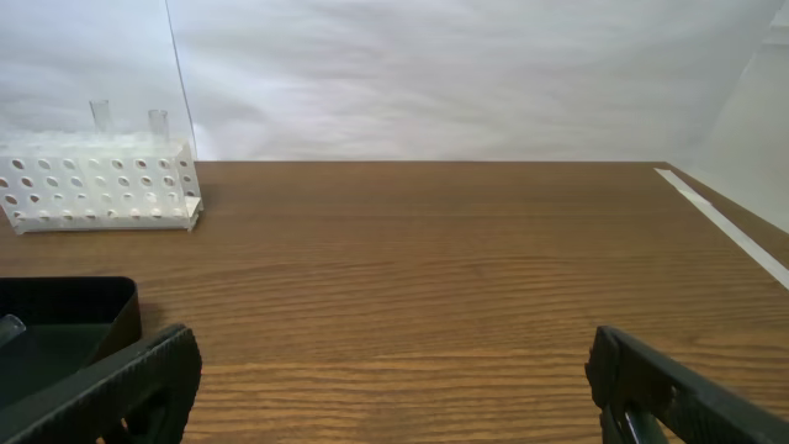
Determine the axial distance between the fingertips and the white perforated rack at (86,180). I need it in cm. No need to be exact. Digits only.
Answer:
28
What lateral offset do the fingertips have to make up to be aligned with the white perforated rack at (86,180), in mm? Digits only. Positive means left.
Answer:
332
